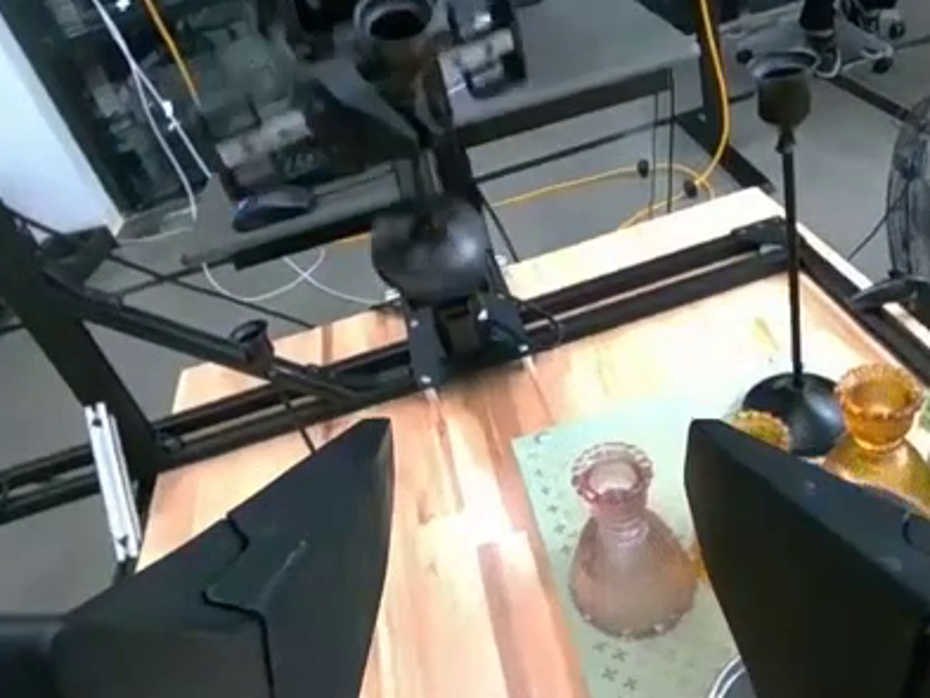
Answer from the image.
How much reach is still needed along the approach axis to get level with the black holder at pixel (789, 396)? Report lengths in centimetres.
roughly 33.2 cm
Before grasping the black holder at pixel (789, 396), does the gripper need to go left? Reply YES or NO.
NO
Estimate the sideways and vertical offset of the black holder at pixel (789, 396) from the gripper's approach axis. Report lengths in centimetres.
right: 18.3 cm / down: 15.7 cm
